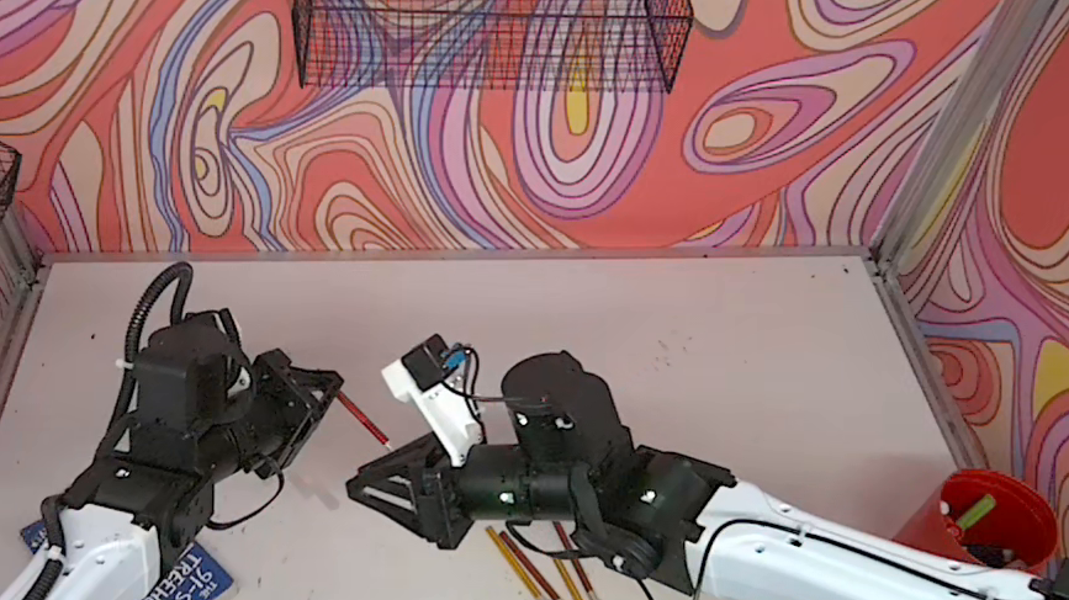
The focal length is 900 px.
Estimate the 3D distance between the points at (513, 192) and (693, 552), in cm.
72.7
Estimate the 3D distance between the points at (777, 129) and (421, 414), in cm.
72.0
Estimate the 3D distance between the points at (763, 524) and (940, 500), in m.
0.415
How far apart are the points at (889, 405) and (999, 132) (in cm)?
33.9
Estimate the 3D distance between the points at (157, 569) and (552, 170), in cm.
77.7
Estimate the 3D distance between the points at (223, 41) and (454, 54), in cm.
26.5
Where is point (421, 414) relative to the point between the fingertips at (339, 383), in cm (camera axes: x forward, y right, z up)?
-16.0, 7.4, -1.5
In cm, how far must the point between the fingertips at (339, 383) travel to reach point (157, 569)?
27.9
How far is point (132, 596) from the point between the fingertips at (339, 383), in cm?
30.4
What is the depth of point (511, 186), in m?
1.196
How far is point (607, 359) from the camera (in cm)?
112.2
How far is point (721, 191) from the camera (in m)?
1.196
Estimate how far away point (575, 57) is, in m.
1.049
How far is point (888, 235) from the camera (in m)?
1.239
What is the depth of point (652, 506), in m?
0.582
